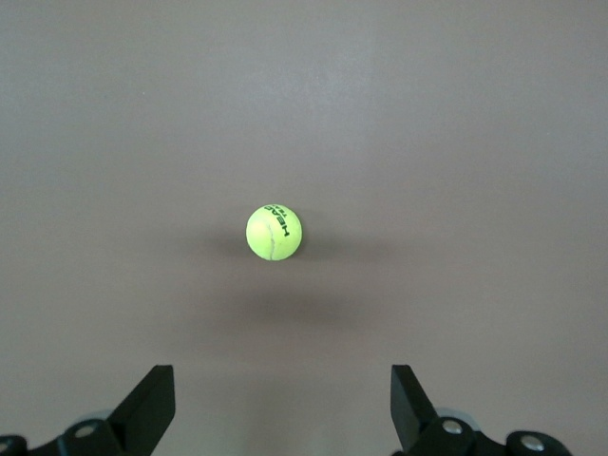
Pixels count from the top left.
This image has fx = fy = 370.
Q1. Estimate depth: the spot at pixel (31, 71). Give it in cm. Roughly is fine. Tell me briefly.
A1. Estimated at 43 cm.

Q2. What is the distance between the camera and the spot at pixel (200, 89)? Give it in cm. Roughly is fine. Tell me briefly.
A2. The spot at pixel (200, 89) sits about 44 cm away.

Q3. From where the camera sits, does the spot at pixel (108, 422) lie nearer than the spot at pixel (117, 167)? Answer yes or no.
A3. Yes.

